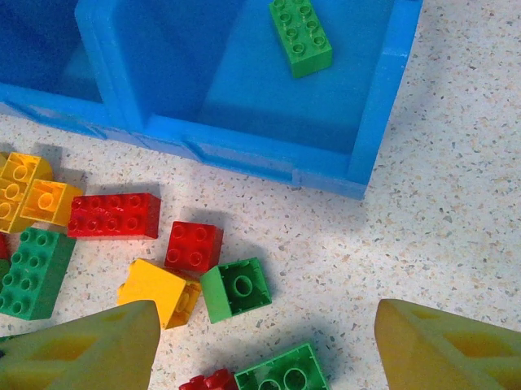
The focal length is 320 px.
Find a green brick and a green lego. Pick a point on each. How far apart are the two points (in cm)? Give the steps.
Green brick: pixel (33, 280), depth ≈ 22.6 cm
Green lego: pixel (308, 49), depth ≈ 23.6 cm
Gap across the image ≈ 26.1 cm
Depth gap = 23.6 - 22.6 = 1.0 cm
Straight-line distance = √(gap across the image² + depth gap²) = √(26.1² + 1.0²) = 26.1 cm
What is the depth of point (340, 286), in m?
0.207
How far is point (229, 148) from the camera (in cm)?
18.8
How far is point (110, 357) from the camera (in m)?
0.066
